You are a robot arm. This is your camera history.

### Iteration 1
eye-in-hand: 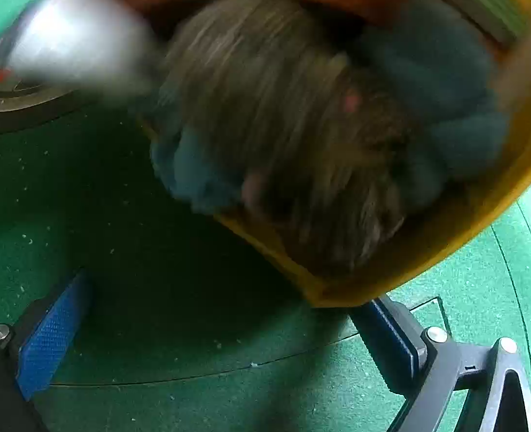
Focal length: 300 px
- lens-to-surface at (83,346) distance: 3.8 inches
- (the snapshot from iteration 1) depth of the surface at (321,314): 4.6 inches

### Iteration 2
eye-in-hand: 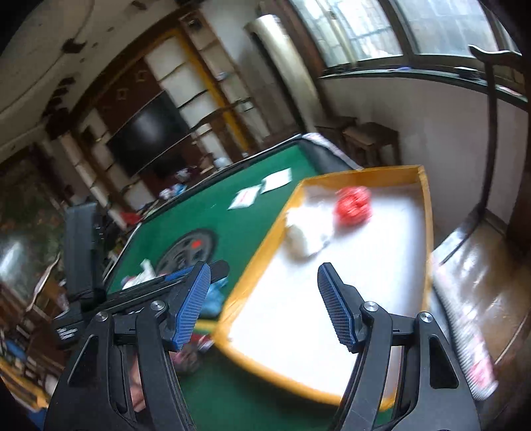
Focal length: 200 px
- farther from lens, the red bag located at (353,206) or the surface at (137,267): the surface at (137,267)
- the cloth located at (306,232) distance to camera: 11.5 inches
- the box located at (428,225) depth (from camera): 7.1 inches
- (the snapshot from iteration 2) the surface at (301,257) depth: 12.1 inches
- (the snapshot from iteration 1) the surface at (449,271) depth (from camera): 5.3 inches

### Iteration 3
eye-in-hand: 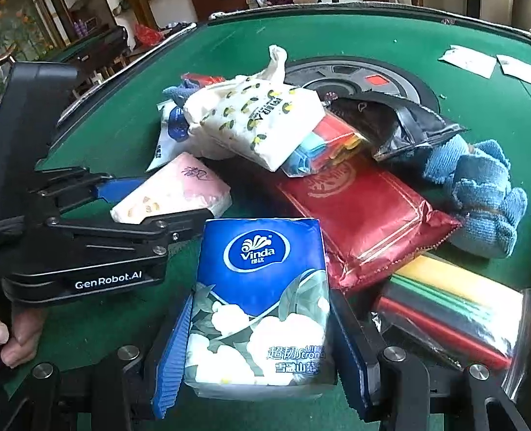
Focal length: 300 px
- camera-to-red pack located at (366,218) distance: 6.0 inches
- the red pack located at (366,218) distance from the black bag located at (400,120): 2.7 inches

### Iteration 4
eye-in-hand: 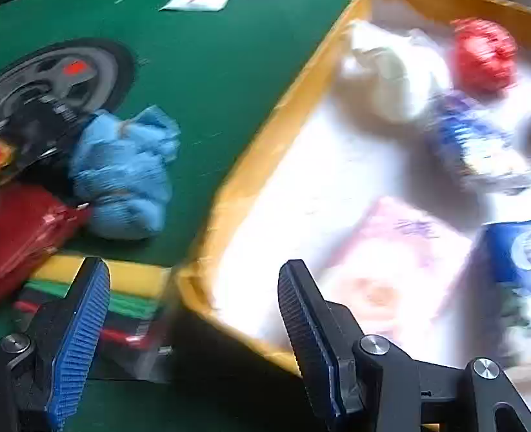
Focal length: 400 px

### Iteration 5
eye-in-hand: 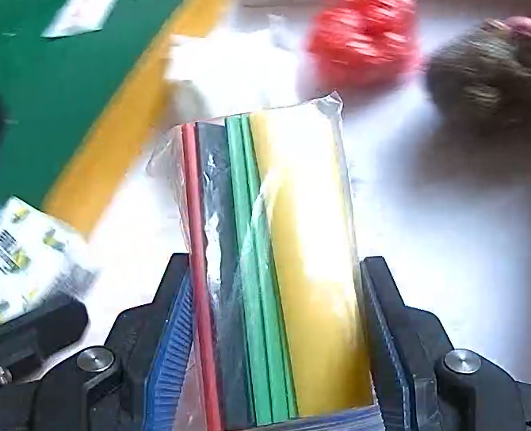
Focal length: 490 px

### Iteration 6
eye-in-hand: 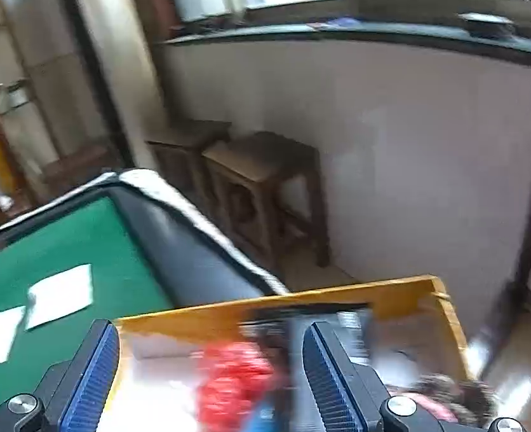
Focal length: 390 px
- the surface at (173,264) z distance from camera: 15.7 inches
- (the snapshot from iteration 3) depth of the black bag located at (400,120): 6.6 inches
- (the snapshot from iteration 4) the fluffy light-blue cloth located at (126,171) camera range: 8.5 inches
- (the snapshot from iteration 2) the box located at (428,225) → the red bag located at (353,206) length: 4.9 inches
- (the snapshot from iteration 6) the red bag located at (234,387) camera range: 8.5 inches
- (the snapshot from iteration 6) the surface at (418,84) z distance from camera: 31.5 inches
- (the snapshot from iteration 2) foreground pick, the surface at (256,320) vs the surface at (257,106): the surface at (256,320)
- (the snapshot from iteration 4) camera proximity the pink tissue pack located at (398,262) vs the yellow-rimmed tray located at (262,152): the pink tissue pack
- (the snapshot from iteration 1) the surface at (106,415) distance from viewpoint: 3.3 inches
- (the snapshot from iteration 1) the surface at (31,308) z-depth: 2.7 inches
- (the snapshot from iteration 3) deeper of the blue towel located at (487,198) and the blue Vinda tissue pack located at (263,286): the blue towel
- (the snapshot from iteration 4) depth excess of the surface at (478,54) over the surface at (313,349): 6.3 inches
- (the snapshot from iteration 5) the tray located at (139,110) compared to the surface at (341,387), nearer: the surface at (341,387)
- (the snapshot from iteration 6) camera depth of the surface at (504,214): 29.4 inches
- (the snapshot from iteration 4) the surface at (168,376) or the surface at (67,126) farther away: the surface at (67,126)
